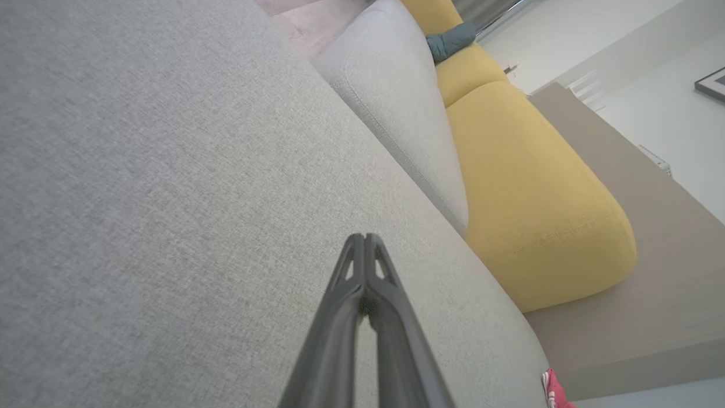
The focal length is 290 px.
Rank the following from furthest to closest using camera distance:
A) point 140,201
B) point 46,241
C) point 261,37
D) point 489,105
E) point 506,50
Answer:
point 506,50 → point 489,105 → point 261,37 → point 140,201 → point 46,241

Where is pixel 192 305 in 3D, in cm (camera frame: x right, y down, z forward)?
(-8.5, 5.1, 13.9)

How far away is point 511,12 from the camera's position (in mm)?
2990

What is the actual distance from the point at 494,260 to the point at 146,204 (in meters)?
0.790

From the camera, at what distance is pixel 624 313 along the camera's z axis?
2.381ft

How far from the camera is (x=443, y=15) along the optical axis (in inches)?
93.90

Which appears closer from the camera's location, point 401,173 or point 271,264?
point 271,264

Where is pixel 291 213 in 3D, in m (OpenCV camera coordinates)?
(-0.053, 0.007, 0.213)

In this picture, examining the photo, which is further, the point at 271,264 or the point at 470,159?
the point at 470,159

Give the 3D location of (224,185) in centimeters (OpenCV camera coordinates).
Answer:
(-8.8, -1.2, 18.2)

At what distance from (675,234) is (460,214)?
628 millimetres

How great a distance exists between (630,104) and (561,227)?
145.3 cm

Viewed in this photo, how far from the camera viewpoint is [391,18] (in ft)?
4.675

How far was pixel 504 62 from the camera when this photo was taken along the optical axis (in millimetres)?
2295

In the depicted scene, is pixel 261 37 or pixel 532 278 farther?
pixel 532 278

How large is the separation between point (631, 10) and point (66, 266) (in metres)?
2.537

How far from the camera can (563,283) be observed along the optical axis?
74.8cm

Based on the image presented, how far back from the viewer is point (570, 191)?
2.386 ft

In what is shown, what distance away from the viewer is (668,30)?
144.8 cm

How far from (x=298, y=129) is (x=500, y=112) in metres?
1.183

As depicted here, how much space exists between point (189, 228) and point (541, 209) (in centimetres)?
81.2

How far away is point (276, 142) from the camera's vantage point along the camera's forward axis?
0.238m

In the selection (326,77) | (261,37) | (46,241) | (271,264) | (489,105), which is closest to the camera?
(46,241)
